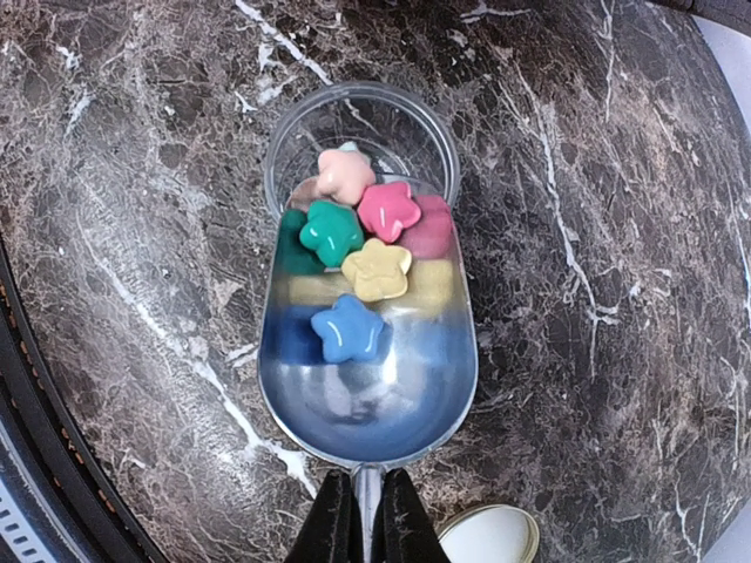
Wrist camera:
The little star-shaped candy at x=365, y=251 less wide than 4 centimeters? Yes
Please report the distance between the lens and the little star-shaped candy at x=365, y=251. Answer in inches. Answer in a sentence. From the lens, the little star-shaped candy at x=365, y=251 is about 5.2 inches away.
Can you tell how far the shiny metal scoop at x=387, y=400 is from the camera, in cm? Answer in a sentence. The shiny metal scoop at x=387, y=400 lies at roughly 10.7 centimeters from the camera.
